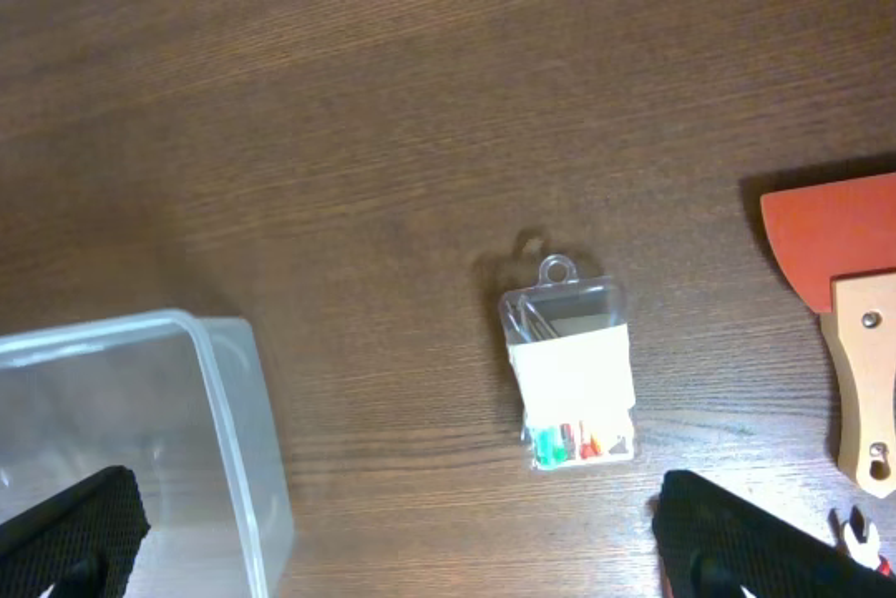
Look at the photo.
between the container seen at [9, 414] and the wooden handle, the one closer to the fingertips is the wooden handle.
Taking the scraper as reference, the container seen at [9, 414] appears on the left side in the photo.
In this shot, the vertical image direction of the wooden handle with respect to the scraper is down.
